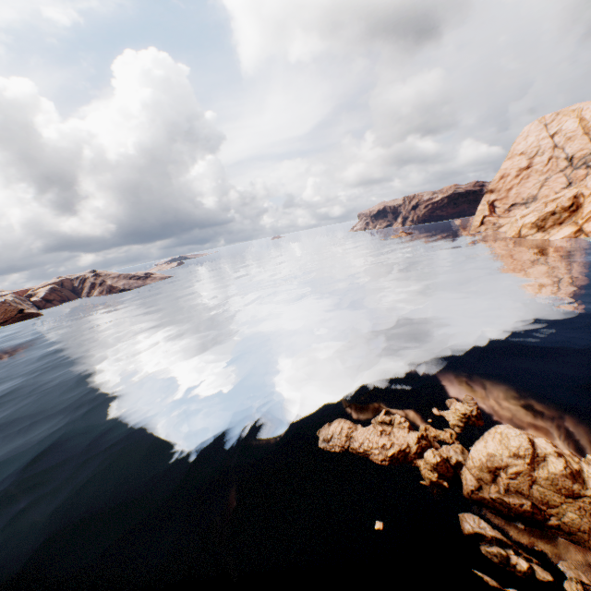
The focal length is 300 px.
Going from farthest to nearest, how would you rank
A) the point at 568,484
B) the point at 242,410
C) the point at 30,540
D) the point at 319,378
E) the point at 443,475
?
1. the point at 319,378
2. the point at 242,410
3. the point at 30,540
4. the point at 443,475
5. the point at 568,484

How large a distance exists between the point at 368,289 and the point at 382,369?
2596 centimetres

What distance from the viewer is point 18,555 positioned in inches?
552

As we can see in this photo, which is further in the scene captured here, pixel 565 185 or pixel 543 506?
pixel 565 185

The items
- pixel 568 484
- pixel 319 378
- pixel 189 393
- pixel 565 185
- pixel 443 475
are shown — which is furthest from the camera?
pixel 565 185

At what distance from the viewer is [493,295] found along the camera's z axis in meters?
34.3

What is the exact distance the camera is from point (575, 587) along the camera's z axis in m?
9.03

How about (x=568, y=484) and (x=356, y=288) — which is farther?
(x=356, y=288)

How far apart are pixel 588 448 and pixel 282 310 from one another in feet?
118

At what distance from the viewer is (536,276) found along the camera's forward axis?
37.8 m

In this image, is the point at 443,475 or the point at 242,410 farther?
the point at 242,410

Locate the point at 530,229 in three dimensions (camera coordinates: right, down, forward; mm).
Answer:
(49384, -13874, 62094)

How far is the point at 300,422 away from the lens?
1925cm

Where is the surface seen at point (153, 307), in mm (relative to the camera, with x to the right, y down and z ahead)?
(-34148, 2781, 71188)

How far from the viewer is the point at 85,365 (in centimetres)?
3922

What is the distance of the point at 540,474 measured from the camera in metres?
10.8

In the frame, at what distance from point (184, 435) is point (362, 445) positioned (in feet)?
40.3

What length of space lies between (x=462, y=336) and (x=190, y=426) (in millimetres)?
23632

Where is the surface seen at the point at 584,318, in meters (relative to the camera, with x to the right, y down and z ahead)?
(24.54, 1.92, 25.12)

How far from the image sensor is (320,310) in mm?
41969

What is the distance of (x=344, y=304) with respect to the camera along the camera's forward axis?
140 feet

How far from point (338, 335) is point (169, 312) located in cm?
4264

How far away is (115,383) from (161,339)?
1291cm
